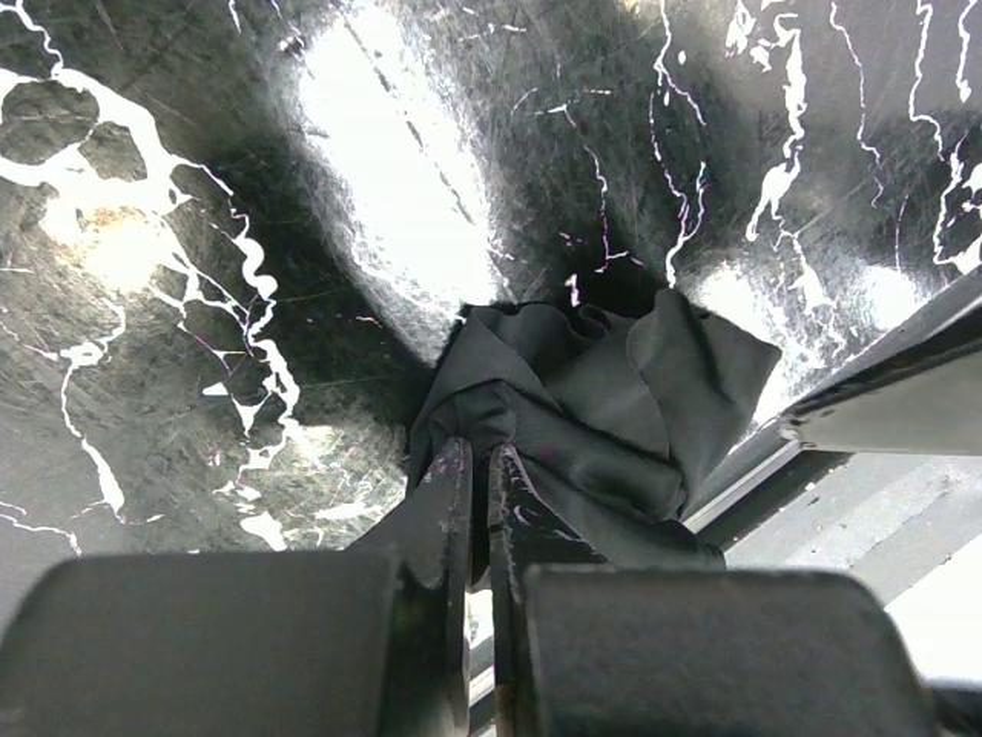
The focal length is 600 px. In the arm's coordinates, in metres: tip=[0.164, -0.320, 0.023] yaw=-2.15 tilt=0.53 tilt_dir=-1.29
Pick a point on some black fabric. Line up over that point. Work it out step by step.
Black fabric: pixel (619, 410)
Spot straight below the gripper: (485, 451)
Offset right in the image ~ 0.040 m
Offset up in the image ~ 0.003 m
Image right, in the arm's axes = (cos(yaw), sin(yaw)) = (cos(-2.15), sin(-2.15)) = (-0.547, -0.837)
Image up, in the arm's axes = (-sin(yaw), cos(yaw)) = (0.837, -0.547)
Move = offset right * image right + offset up * image up = 0.040 * (-0.547, -0.837) + 0.003 * (0.837, -0.547) = (-0.019, -0.035) m
Goal = tip + move = (0.164, -0.320) + (-0.019, -0.035) = (0.145, -0.355) m
Distance to move = sqrt((-0.019)**2 + (-0.035)**2) = 0.040 m
Lined up before moving (within 0.02 m)? 0.040 >= 0.02, so no
